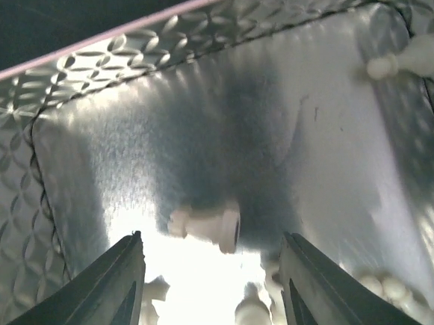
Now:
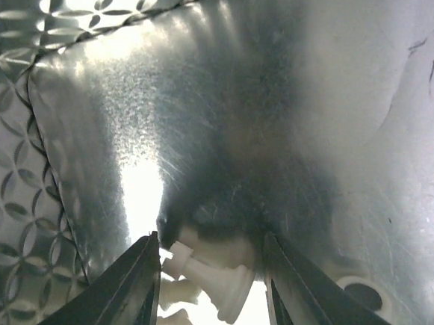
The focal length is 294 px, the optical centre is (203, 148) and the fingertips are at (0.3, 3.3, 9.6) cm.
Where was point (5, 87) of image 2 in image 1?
[16, 133]
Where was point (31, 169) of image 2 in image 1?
[32, 194]
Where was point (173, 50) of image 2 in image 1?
[142, 103]
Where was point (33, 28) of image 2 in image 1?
[42, 92]
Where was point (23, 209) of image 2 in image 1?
[26, 223]
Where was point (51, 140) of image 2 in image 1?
[47, 173]
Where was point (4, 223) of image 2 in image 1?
[11, 233]
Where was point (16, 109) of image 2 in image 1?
[23, 149]
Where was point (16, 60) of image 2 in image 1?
[26, 113]
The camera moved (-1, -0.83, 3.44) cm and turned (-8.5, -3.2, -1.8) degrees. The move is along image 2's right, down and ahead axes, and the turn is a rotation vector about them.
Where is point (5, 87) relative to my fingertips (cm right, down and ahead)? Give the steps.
Match in image 1: (16, 133)
Lens distortion: small
With the camera's turn undone = (16, 133) rotated by (8.5, 3.2, 1.8) degrees = (36, 84)
Shift in x = 36 - 5 = 31 px
Pixels from centre = 36 - 203 = -167 px
Depth = (focal length * move right - pixels from centre * move ahead) / shift = (294 * (-1) - (-167) * 3.44) / 31 = (-294 - (-574.48)) / 31 = 280.48 / 31 = 9.0 cm
Right of the camera = (x - centre x) * depth / focal length = (5 - 203) * 9.0 / 294 = -6.1 cm
Down from the camera = (y - centre y) * depth / focal length = (87 - 148) * 9.0 / 294 = -1.9 cm
Offset = (right, down, depth) - fingertips = (-6.1, -1.9, 9.0) - (0.3, 3.3, 9.6) = (-6.4, -5.2, -0.6) cm
Between the fingers? no
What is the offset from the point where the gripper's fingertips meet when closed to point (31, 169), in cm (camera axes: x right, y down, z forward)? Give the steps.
Match in image 1: (32, 194)
Lens distortion: small
With the camera's turn undone = (32, 194) rotated by (8.5, 3.2, 1.8) degrees = (54, 144)
Shift in y = 144 - 169 = -25 px
Pixels from centre = 144 - 148 = -4 px
Depth = (focal length * move down - pixels from centre * move ahead) / shift = (294 * (-0.83) - (-4) * 3.44) / (-25) = (-244.02 - (-13.76)) / (-25) = -230.26 / (-25) = 9.2 cm
Right of the camera = (x - centre x) * depth / focal length = (31 - 203) * 9.2 / 294 = -5.4 cm
Down from the camera = (y - centre y) * depth / focal length = (169 - 148) * 9.2 / 294 = 0.7 cm
Offset = (right, down, depth) - fingertips = (-5.4, 0.7, 9.2) - (0.3, 3.3, 9.6) = (-5.7, -2.6, -0.4) cm
Between the fingers? no
